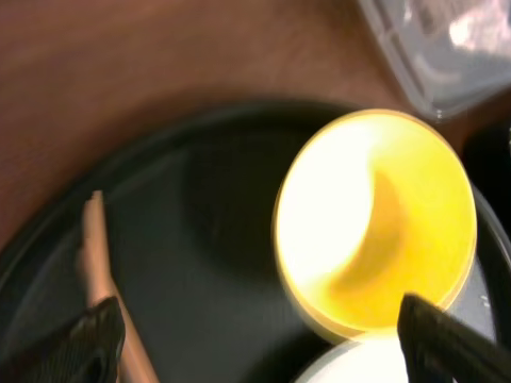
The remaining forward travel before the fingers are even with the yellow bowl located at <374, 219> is 13.0 centimetres.
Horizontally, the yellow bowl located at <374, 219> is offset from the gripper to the right.
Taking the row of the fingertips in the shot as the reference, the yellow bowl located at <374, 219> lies above it.
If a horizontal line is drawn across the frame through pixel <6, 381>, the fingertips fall above it.
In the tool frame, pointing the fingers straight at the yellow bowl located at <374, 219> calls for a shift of 7.5 centimetres to the right and 4.7 centimetres down.
